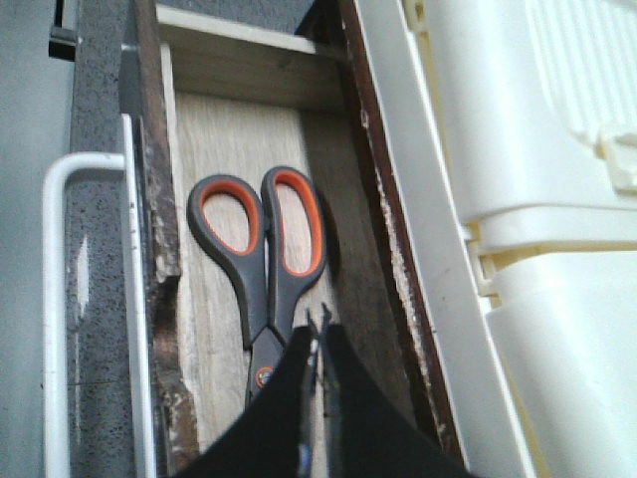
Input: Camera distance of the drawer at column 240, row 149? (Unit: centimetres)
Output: 28.1 cm.
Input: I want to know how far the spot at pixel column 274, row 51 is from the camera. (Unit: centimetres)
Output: 25.8 cm.
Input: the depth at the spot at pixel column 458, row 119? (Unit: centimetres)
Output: 18.6 cm.
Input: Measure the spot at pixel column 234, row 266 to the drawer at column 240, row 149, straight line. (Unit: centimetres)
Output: 7.4 cm.
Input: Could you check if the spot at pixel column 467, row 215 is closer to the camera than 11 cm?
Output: No.
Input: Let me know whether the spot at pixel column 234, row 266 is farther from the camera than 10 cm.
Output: Yes.
